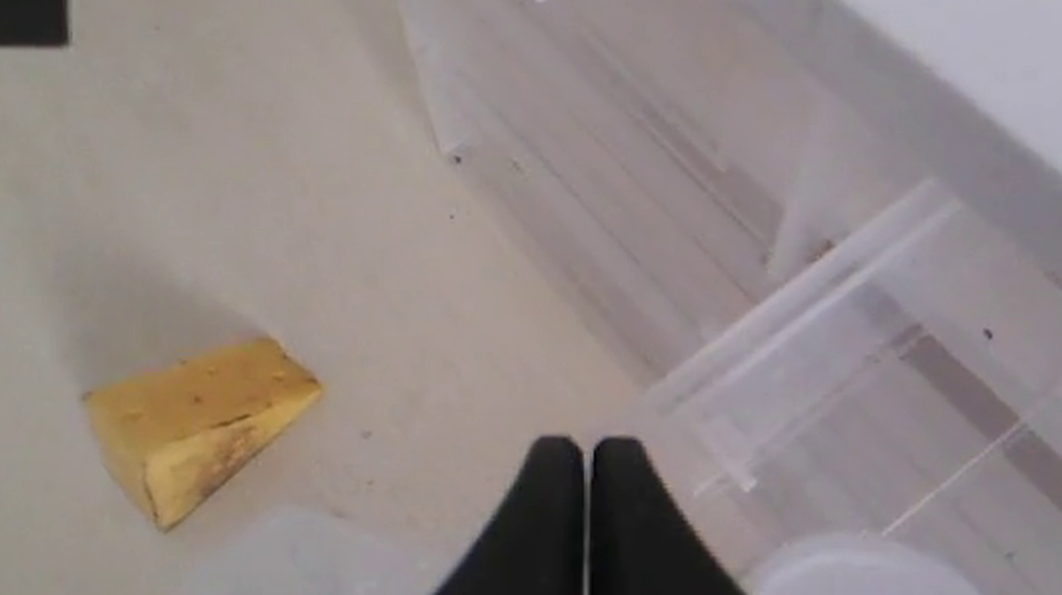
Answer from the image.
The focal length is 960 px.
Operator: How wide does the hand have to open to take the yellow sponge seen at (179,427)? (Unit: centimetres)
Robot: 4.2
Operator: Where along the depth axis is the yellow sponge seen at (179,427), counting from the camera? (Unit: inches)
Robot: 12.3
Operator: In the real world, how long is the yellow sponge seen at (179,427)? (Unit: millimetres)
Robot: 69
